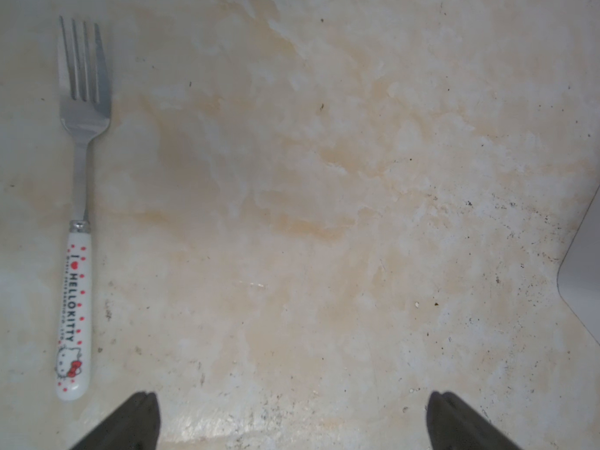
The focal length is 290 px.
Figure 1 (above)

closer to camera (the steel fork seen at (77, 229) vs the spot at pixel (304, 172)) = The steel fork seen at (77, 229).
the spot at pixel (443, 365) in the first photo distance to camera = 25 cm.
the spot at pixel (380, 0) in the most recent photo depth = 23 cm.
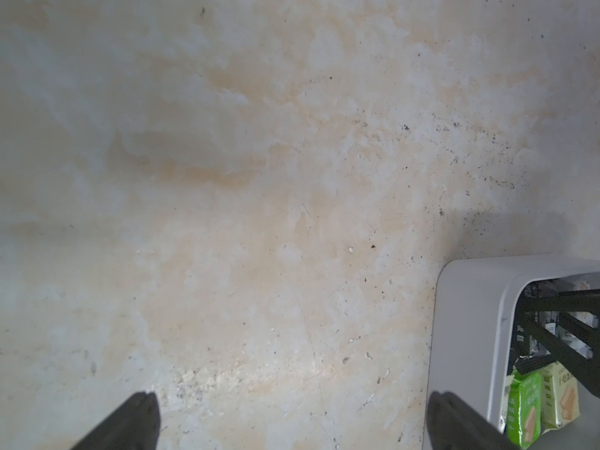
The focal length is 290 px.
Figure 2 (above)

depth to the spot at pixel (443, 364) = 25 cm.
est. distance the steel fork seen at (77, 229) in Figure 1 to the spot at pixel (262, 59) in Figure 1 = 15 cm.
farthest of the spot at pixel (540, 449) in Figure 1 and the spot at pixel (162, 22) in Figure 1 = The spot at pixel (540, 449) in Figure 1.
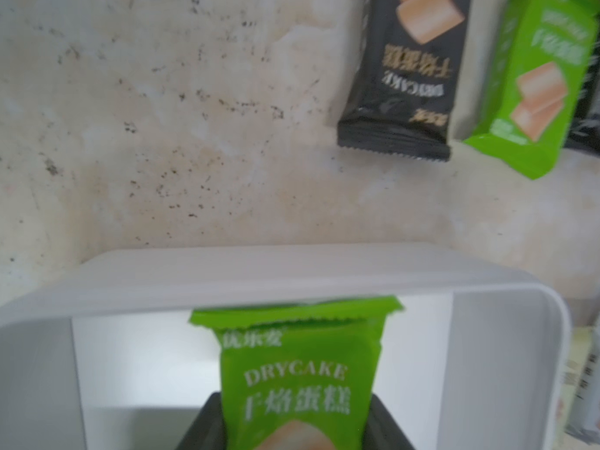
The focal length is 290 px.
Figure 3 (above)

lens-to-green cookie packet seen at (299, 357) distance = 7 cm.
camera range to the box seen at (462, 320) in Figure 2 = 23 cm.
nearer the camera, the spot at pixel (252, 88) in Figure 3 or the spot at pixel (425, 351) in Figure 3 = The spot at pixel (252, 88) in Figure 3.
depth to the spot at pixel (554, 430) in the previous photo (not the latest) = 32 cm.
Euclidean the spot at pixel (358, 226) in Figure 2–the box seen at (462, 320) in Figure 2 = 11 cm.
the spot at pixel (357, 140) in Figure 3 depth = 12 cm.
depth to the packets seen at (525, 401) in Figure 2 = 27 cm.
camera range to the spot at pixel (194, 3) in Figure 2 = 15 cm.
